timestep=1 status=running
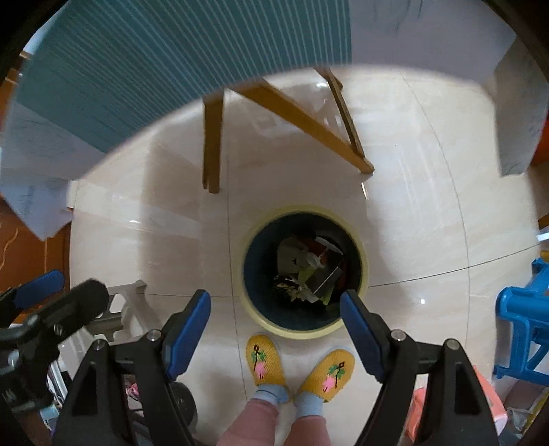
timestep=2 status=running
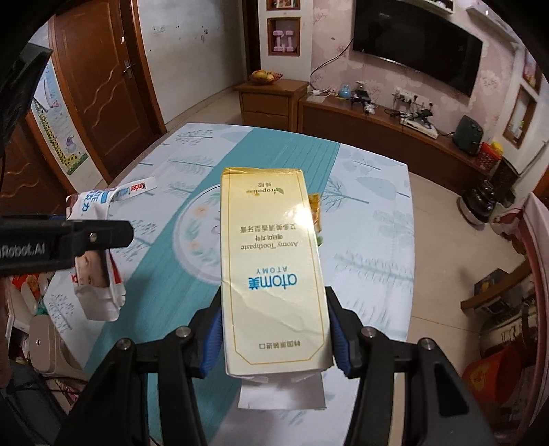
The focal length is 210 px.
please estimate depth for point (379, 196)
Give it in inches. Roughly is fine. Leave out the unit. 14
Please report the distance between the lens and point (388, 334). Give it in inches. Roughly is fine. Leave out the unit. 9
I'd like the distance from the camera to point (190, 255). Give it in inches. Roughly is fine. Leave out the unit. 11
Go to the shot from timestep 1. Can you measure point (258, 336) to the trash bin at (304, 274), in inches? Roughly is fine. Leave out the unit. 9
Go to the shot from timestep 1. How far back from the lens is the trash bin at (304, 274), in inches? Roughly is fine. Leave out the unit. 19
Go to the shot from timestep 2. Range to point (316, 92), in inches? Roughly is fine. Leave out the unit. 56
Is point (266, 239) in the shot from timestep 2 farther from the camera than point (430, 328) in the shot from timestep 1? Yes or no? No
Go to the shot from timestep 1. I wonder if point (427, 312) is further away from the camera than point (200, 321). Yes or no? Yes
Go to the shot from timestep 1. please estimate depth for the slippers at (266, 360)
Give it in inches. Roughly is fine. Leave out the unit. 21
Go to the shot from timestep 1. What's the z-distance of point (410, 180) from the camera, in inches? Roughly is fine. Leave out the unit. 20
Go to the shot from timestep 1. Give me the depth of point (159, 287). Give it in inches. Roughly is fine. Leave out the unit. 28
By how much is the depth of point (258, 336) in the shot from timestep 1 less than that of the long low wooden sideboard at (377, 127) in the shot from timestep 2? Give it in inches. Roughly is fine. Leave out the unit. 27
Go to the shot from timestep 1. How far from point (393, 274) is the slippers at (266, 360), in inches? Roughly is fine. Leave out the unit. 17
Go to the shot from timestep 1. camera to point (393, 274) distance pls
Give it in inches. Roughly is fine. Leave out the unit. 20
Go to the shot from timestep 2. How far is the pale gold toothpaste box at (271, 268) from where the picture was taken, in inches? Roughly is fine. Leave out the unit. 4
